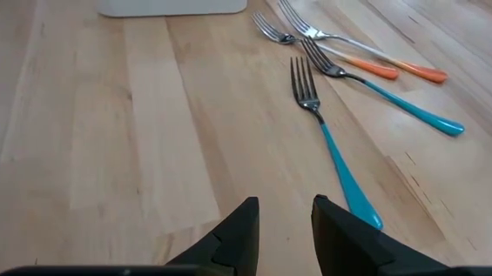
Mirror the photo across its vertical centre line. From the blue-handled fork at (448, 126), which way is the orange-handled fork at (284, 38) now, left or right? Right.
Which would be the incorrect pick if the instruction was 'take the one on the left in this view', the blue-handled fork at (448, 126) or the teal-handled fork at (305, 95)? The blue-handled fork.
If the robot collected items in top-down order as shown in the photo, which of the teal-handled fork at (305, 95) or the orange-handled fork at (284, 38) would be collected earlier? The orange-handled fork.
